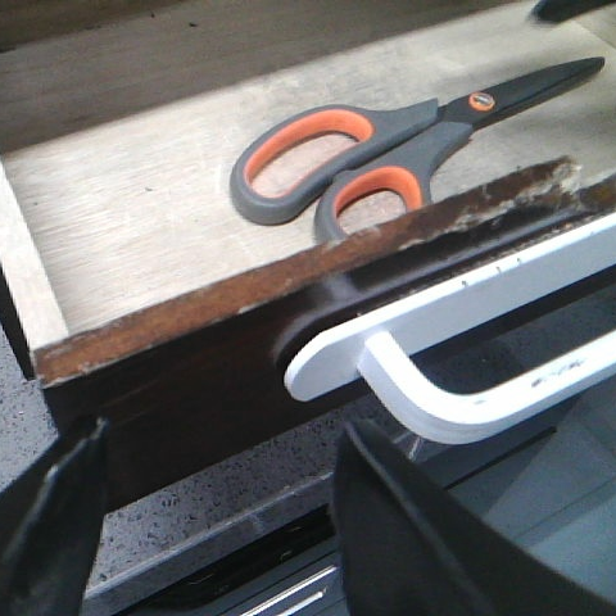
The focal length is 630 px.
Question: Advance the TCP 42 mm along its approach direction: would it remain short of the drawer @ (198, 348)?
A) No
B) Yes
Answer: A) No

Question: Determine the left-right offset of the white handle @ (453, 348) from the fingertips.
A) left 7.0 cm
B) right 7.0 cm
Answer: B) right 7.0 cm

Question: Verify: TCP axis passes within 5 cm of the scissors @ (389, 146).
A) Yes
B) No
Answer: B) No

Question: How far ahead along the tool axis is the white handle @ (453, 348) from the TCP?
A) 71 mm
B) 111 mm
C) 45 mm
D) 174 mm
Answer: A) 71 mm

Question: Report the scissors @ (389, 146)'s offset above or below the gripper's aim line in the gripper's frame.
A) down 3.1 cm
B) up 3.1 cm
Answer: B) up 3.1 cm

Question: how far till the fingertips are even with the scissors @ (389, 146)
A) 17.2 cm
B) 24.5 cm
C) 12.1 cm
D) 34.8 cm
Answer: A) 17.2 cm

